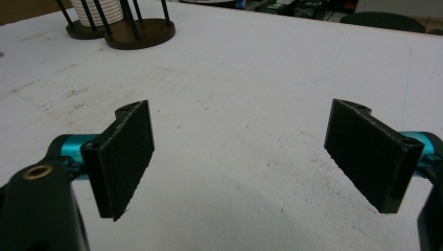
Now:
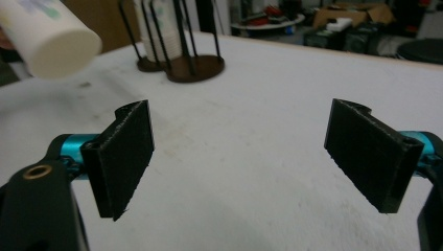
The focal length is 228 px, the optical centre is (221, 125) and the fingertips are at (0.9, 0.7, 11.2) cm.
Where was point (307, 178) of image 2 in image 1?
[273, 137]
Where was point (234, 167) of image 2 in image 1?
[193, 133]
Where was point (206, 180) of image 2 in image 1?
[162, 150]
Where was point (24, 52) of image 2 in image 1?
out of view
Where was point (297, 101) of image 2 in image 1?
[256, 63]
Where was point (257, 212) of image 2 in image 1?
[224, 178]
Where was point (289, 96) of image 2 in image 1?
[248, 58]
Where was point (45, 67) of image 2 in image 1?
out of view
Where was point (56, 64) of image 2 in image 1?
out of view
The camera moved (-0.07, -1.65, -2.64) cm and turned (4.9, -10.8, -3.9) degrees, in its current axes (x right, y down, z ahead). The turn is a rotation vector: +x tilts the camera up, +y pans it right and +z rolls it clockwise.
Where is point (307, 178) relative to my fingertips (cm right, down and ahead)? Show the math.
In image 1: (273, 137)
Lens distortion: small
Without the rotation = (273, 137) rotated by (-4.9, 10.8, 3.9) degrees = (320, 163)
Disparity in y = 163 - 178 = -15 px
Pixels from centre = 163 - 125 = 38 px
Depth = (focal length * move down - pixels from centre * move ahead) / disparity = (228 * (-1.65) - 38 * (-2.64)) / (-15) = (-376.2 - (-100.32)) / (-15) = -275.88 / (-15) = 18.4 cm
Right of the camera = (x - centre x) * depth / focal length = (307 - 221) * 18.4 / 228 = 6.9 cm
Down from the camera = (y - centre y) * depth / focal length = (178 - 125) * 18.4 / 228 = 4.3 cm
Offset = (right, down, depth) - fingertips = (6.9, 4.3, 18.4) - (0.9, 0.7, 11.2) = (6.0, 3.6, 7.2) cm
Between the fingers? no
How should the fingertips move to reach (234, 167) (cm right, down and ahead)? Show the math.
In image 1: (193, 133)
Lens distortion: small
Without the rotation = (193, 133) rotated by (-4.9, 10.8, 3.9) degrees = (235, 152)
Disparity in y = 152 - 167 = -15 px
Pixels from centre = 152 - 125 = 27 px
Depth = (focal length * move down - pixels from centre * move ahead) / disparity = (228 * (-1.65) - 27 * (-2.64)) / (-15) = (-376.2 - (-71.28)) / (-15) = -304.92 / (-15) = 20.3 cm
Right of the camera = (x - centre x) * depth / focal length = (234 - 221) * 20.3 / 228 = 1.2 cm
Down from the camera = (y - centre y) * depth / focal length = (167 - 125) * 20.3 / 228 = 3.7 cm
Offset = (right, down, depth) - fingertips = (1.2, 3.7, 20.3) - (0.9, 0.7, 11.2) = (0.3, 3.0, 9.1) cm
Between the fingers? no
